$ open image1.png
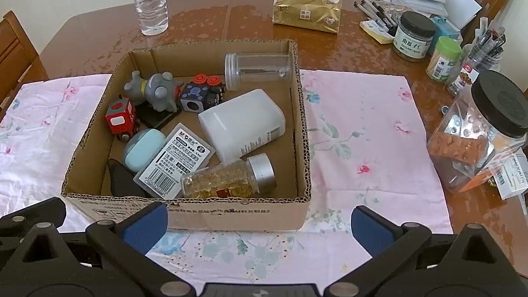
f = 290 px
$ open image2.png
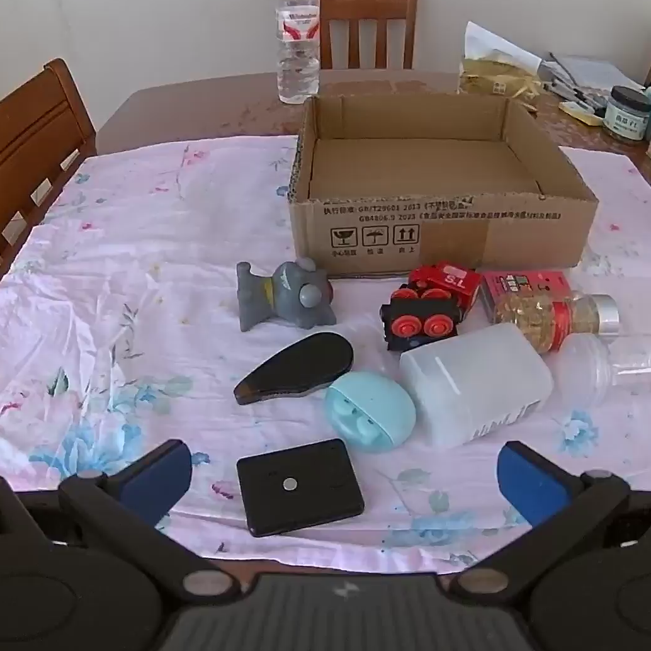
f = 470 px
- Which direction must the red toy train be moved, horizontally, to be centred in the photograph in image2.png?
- Left
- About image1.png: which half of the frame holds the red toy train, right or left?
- Left
